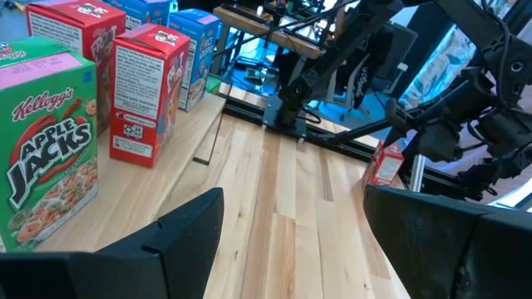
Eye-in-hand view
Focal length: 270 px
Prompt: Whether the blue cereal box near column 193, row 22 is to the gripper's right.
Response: No.

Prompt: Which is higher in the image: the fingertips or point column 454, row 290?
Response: The fingertips are higher in the image.

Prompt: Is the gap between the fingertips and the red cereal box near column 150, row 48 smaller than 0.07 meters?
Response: No.

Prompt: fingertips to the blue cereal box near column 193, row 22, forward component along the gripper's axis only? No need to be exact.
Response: Something like 10 inches.

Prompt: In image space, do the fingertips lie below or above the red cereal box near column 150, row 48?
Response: The fingertips appear below the red cereal box near column 150, row 48 in the picture.

